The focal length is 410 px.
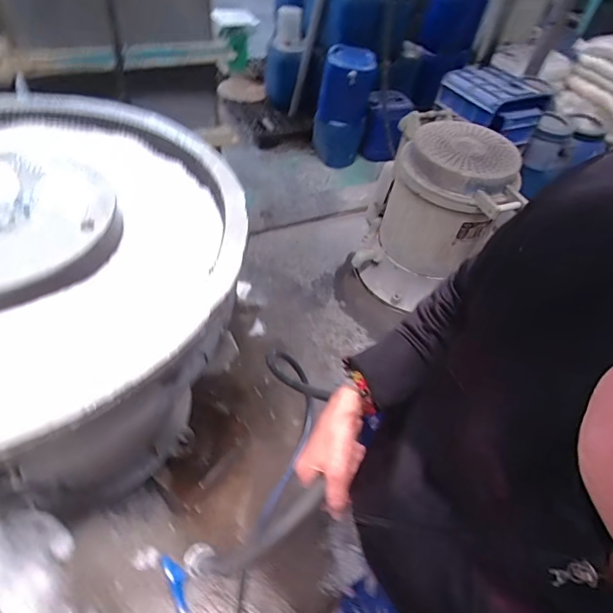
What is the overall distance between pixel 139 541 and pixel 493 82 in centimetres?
260.5

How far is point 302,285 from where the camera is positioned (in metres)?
1.899

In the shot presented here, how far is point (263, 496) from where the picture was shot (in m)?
1.330

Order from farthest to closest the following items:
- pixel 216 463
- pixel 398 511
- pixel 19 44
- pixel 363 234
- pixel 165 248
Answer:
pixel 363 234 > pixel 19 44 > pixel 216 463 > pixel 165 248 > pixel 398 511

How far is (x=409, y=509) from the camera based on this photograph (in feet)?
1.052

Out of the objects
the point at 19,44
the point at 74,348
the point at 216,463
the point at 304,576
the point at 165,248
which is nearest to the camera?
the point at 74,348

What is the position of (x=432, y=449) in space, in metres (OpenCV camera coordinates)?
(0.100, 0.114, 0.325)

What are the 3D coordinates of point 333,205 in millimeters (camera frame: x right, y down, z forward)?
(154, -584, 2353)

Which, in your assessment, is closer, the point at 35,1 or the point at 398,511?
the point at 398,511

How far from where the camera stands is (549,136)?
2.379 metres

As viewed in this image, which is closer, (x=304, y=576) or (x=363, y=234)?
(x=304, y=576)

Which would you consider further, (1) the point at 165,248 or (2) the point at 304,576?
(2) the point at 304,576

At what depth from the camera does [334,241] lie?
2227mm

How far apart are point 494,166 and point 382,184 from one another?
2.059 feet

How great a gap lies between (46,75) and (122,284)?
1.238m

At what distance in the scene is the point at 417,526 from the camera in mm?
310

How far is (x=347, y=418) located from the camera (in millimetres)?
427

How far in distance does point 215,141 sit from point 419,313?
1976 millimetres

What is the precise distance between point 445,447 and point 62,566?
52.15 inches

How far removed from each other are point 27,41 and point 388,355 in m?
1.912

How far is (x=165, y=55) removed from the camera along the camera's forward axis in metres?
1.720

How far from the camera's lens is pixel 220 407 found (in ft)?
4.869

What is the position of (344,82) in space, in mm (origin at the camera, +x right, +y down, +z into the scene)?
(242, -1418, 2578)
